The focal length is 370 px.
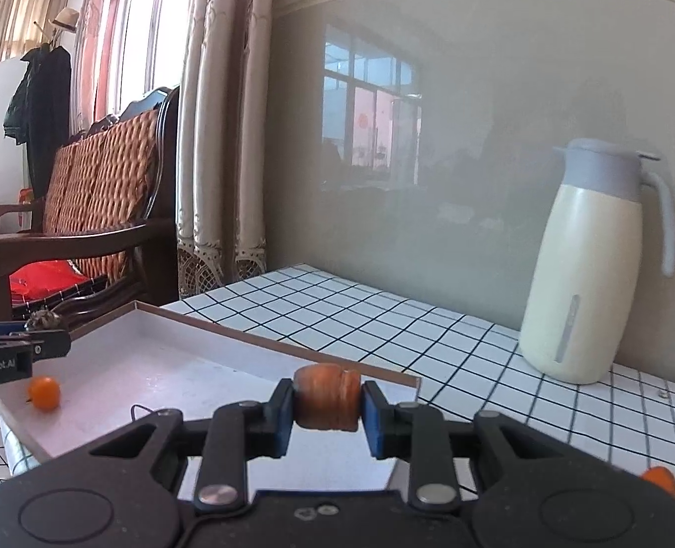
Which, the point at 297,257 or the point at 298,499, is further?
the point at 297,257

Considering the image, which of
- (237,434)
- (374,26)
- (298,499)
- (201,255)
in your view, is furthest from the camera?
(201,255)

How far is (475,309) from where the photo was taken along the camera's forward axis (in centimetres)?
54.0

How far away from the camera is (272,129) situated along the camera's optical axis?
0.730 meters

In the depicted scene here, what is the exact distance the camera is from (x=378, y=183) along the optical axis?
61.0 centimetres

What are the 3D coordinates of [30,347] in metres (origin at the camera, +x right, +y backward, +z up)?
(-0.164, -0.145, -0.035)

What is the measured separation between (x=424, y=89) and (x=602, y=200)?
0.330 m

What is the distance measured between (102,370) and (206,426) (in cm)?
32.7

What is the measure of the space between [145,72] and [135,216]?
871mm

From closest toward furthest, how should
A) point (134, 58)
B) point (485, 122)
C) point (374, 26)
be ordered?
point (485, 122), point (374, 26), point (134, 58)

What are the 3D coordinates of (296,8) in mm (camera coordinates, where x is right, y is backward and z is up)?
(-81, -632, 562)

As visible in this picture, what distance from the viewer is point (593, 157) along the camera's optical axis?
310 millimetres

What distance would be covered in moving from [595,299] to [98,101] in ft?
7.015

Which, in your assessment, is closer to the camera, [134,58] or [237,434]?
[237,434]

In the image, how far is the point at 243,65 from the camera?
0.623 metres

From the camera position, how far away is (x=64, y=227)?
1236 mm

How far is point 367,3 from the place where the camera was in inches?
21.34

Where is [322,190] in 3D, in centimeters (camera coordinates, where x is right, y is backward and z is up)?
(-2.8, -68.1, 15.6)

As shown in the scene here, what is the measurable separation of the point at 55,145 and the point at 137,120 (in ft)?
4.430

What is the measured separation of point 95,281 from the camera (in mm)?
803

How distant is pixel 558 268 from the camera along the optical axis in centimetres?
35.4

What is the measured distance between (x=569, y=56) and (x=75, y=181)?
1.634m

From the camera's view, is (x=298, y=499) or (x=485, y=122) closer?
(x=298, y=499)
